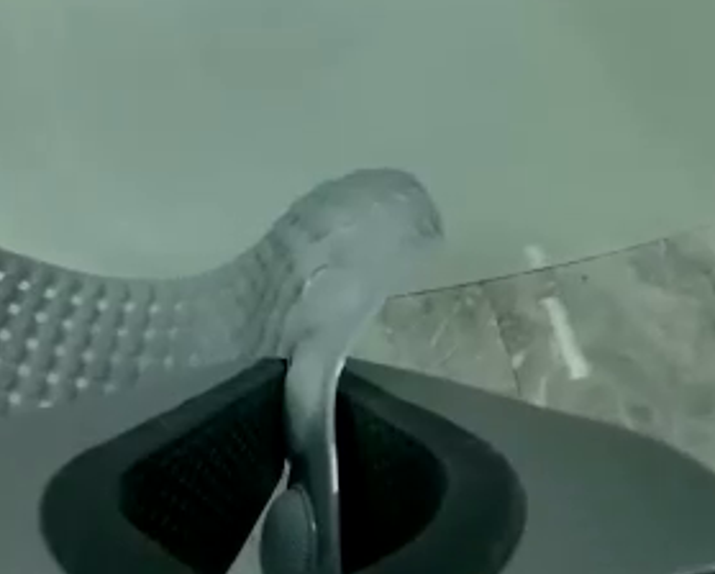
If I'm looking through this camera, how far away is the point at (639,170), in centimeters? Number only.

37.1

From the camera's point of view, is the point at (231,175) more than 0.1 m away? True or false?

true

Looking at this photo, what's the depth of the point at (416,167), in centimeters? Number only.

33.8

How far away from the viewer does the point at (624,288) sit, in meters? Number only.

0.472

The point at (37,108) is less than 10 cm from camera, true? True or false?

false

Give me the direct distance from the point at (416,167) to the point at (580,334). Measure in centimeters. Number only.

29.7

